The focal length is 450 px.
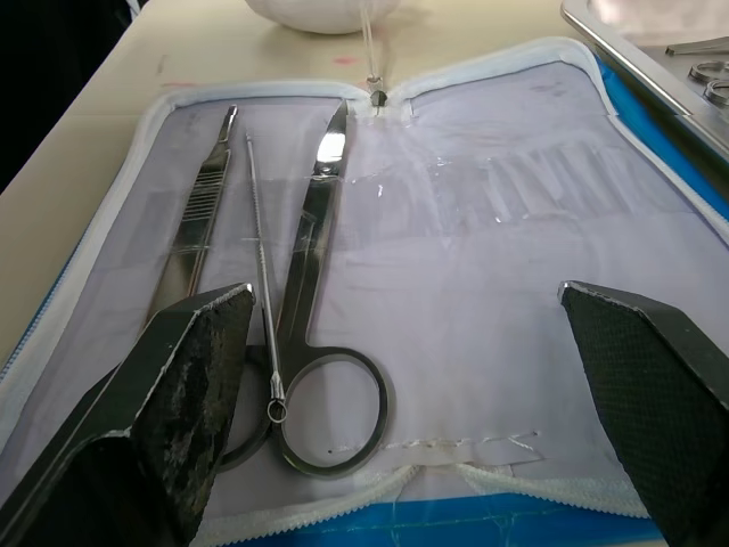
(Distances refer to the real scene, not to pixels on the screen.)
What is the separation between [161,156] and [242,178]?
43 mm

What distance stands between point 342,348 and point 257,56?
0.186 metres

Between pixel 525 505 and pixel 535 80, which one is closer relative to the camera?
pixel 525 505

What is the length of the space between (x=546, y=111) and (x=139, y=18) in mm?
259

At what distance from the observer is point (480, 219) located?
0.121 metres

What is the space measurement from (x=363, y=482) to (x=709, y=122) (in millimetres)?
155

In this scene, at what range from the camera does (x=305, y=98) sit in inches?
6.82

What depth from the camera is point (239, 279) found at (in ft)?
0.379

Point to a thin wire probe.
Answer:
[262, 285]

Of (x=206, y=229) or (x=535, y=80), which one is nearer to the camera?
(x=206, y=229)

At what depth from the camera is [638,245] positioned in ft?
0.363

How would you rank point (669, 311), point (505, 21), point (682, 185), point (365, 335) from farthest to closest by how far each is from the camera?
1. point (505, 21)
2. point (682, 185)
3. point (365, 335)
4. point (669, 311)

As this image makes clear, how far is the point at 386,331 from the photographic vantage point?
10.1 centimetres

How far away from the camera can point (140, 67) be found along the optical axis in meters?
0.225

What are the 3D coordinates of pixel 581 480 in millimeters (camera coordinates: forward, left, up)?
(77, -38, -37)

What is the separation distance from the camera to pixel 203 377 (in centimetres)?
7.1

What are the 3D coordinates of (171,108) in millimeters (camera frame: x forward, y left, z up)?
(188, 82, 68)

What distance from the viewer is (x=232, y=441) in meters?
0.088
